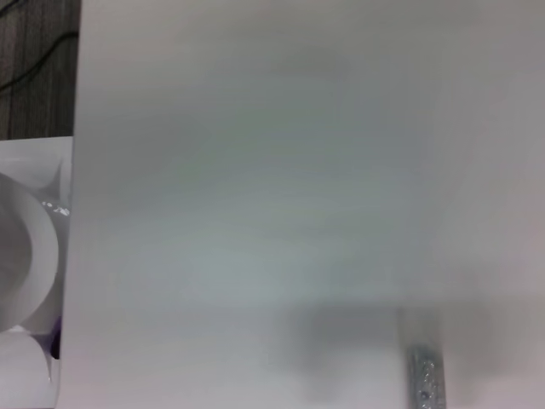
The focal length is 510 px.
Prompt: How much farther away does the spot at <134, 15> sit than the spot at <484, 339>?
[A] 45 mm
[B] 67 mm
Response: A

Prompt: How far is the spot at <349, 76> from me, looking through this camera?
[A] 521 mm
[B] 252 mm
Response: B

Prompt: camera to the spot at <144, 82> distance pls
[A] 178 mm
[B] 258 mm
Response: B

Prompt: camera to the spot at <226, 191> distance pls
[A] 131 mm
[B] 243 mm
[C] 70 mm
Response: B

Prompt: How far off is the spot at <146, 369> from whoever took this picture?
[A] 227 mm
[B] 427 mm
Response: A

Prompt: Guess how far the spot at <6, 22> is from the lens.
[A] 833 mm
[B] 1206 mm
Response: B

